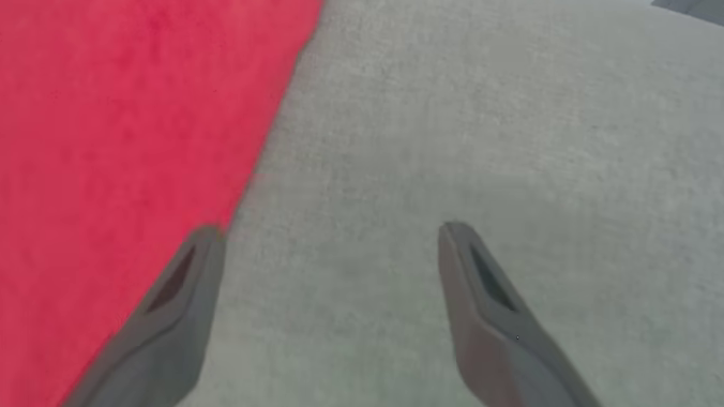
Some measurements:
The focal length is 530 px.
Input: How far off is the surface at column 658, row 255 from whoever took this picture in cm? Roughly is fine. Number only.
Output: 24
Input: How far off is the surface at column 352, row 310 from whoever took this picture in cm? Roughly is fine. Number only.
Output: 21
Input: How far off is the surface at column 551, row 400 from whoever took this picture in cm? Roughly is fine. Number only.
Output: 7
